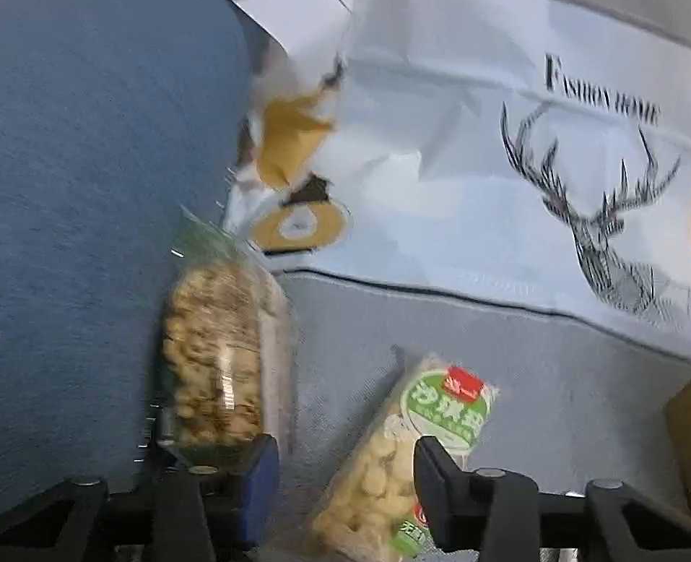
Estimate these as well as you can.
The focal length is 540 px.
camera distance the spot at pixel <682, 362> minus the spot at pixel <151, 70> (m):
0.127
lens-to-spot at pixel <110, 511> distance (m):
0.084
nearer of the spot at pixel <660, 91> and the spot at pixel <201, 520>:
spot at pixel <201, 520>
more remote of the spot at pixel <606, 291> and the spot at pixel <549, 526>:
spot at pixel <606, 291>
true distance the spot at pixel <682, 362> to the spot at pixel <151, 70> (m):
0.352
the spot at pixel <549, 526> distance from the spot at pixel <110, 511> (m):
0.082
